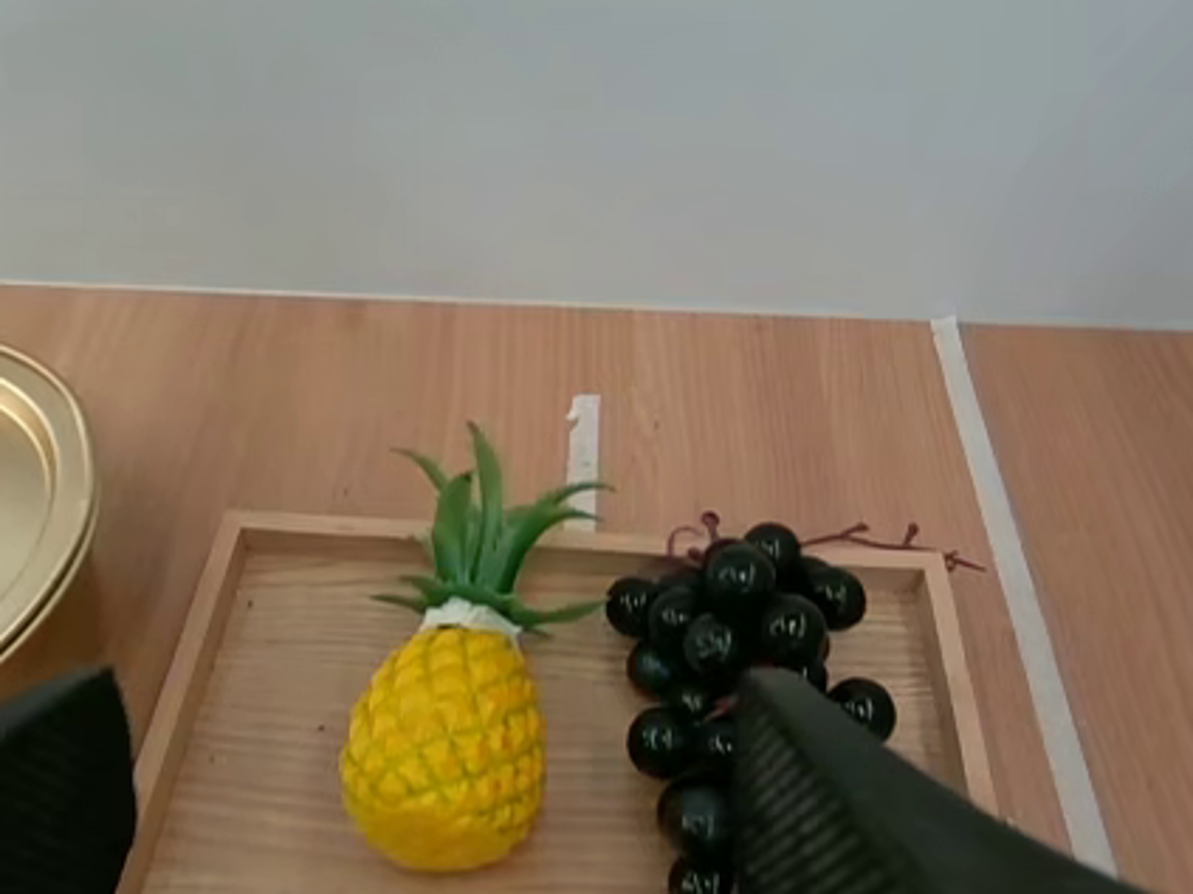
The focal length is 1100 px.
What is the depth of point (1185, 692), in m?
0.38
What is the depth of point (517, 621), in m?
0.35
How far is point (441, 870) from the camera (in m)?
0.31
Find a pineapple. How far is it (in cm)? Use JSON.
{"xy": [444, 740], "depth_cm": 29.5}
